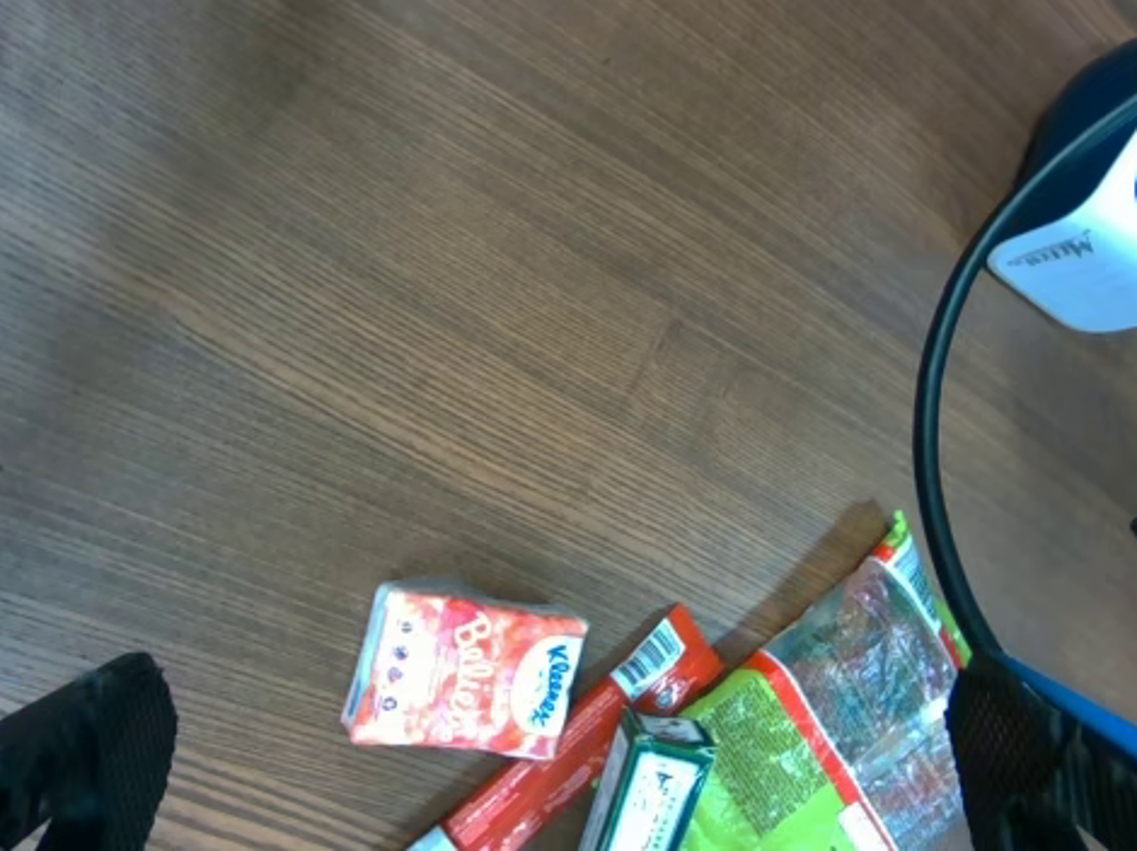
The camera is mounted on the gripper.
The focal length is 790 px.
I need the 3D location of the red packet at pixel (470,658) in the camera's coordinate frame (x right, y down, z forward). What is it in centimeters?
(-3.1, 8.0, 26.1)
